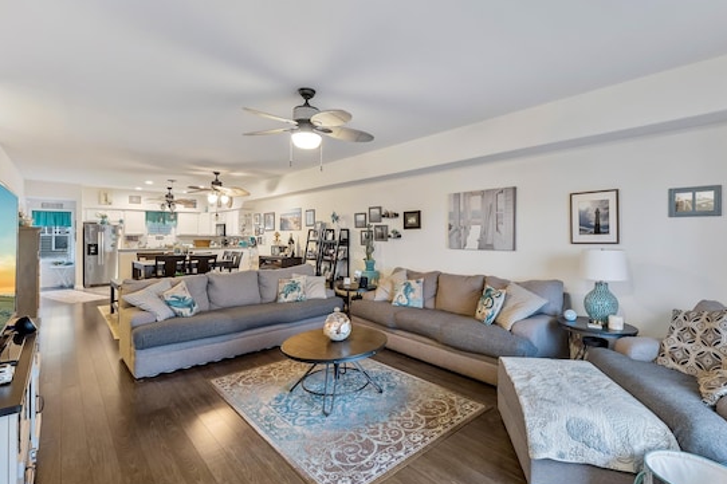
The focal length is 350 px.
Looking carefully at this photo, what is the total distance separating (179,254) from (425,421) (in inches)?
279

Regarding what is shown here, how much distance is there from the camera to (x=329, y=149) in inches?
207

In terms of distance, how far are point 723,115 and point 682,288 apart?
144cm

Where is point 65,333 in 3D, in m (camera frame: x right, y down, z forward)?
(-4.22, 1.30, 5.28)

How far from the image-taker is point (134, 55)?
2573mm

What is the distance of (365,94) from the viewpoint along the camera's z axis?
3.17 m

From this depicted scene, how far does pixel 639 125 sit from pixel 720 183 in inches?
32.1

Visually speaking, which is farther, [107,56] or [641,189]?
[641,189]

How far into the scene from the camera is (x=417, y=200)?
5.22m

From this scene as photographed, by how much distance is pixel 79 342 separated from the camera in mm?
4827

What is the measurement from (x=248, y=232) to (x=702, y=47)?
9.53 m

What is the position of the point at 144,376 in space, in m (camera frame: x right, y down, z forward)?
(-2.12, 1.30, 3.56)

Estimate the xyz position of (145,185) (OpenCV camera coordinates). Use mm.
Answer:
(-5247, -1372, 8857)

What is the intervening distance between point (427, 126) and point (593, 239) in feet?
7.19

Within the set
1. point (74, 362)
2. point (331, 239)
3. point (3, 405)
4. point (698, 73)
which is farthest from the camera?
point (331, 239)

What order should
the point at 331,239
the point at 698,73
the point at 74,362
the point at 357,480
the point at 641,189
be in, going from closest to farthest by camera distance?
the point at 357,480, the point at 698,73, the point at 641,189, the point at 74,362, the point at 331,239

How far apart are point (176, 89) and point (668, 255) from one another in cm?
459

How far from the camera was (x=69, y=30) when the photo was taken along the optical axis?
2.29m

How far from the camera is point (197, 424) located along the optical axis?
107 inches

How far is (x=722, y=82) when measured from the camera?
239 cm

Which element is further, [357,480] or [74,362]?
[74,362]

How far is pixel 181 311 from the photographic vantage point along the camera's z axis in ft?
13.0

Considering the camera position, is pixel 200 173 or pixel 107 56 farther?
pixel 200 173
